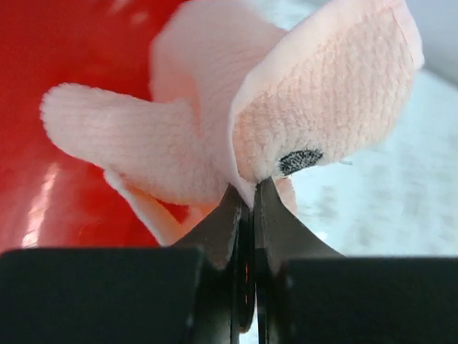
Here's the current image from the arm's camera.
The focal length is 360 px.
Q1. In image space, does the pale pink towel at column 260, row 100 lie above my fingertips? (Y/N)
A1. Y

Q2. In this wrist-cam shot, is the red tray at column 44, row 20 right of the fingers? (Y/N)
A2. N

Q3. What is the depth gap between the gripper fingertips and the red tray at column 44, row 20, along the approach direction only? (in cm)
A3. about 23.2 centimeters

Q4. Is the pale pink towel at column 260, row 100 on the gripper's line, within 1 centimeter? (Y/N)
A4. N

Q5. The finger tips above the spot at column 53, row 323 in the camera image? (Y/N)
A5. Y

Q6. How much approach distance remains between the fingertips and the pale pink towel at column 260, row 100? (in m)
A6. about 0.015 meters

